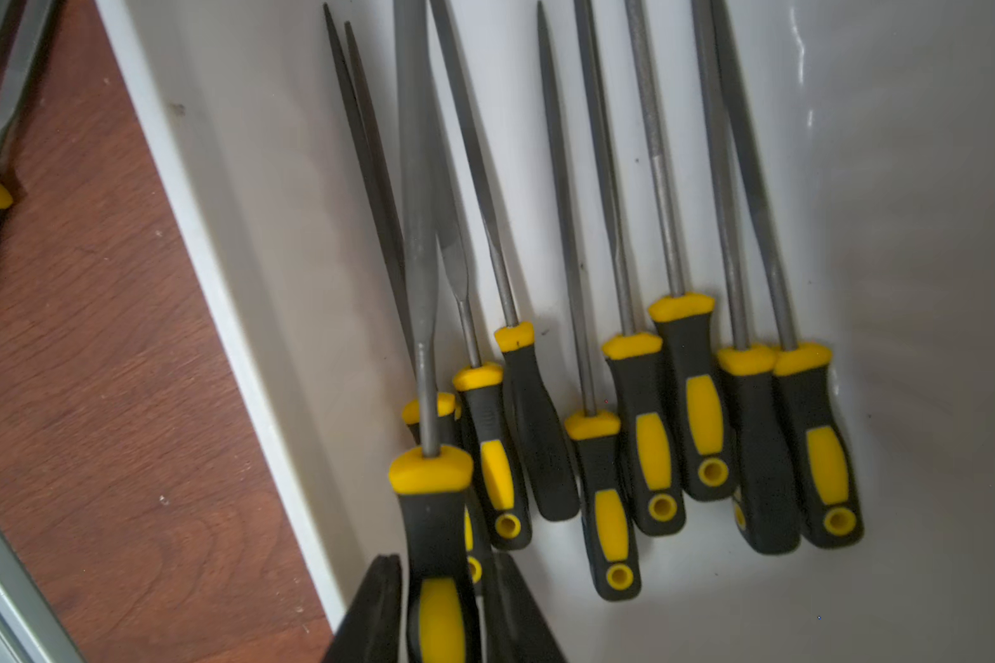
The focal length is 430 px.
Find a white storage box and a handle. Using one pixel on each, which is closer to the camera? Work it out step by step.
White storage box: pixel (912, 69), depth ~ 9.8 cm
Handle: pixel (831, 513), depth ~ 12.7 cm
Depths: 9.8 < 12.7
Closer to the camera: white storage box
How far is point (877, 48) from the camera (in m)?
0.103
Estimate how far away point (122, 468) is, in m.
0.179
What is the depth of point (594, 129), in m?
0.124
